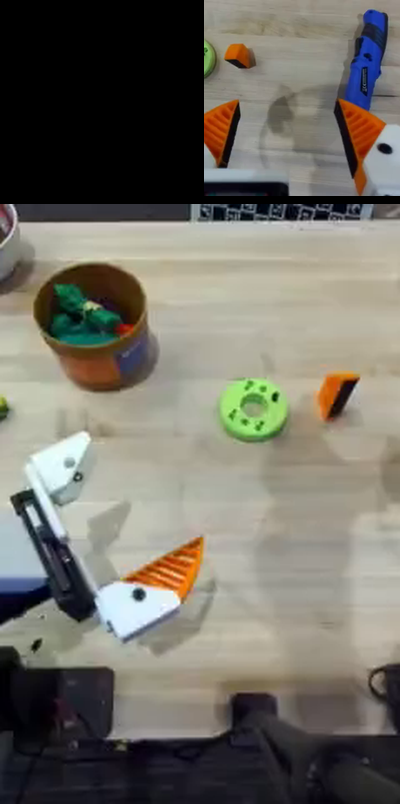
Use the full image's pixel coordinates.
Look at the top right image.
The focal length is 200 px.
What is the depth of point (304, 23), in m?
0.398
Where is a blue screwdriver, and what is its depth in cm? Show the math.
Pixel: (369, 60)
Endpoints: (354, 56), (381, 62)
Size in pixels = √((381 − 354)² + (62 − 56)²) = 28 px
Physical size ≈ 4.7 cm
Distance from the camera = focal length × physical size ÷ size in pixels = 200 × 4.7 ÷ 28 = 33.6 cm
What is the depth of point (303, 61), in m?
0.396
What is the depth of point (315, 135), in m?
0.390
